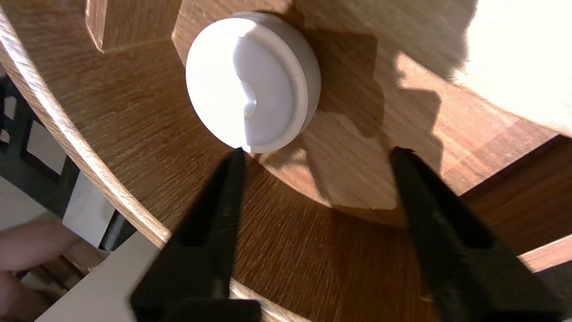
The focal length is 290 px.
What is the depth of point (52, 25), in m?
0.15
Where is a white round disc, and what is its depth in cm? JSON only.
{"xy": [253, 80], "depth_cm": 15.2}
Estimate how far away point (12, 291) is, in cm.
72.1
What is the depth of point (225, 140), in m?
0.18
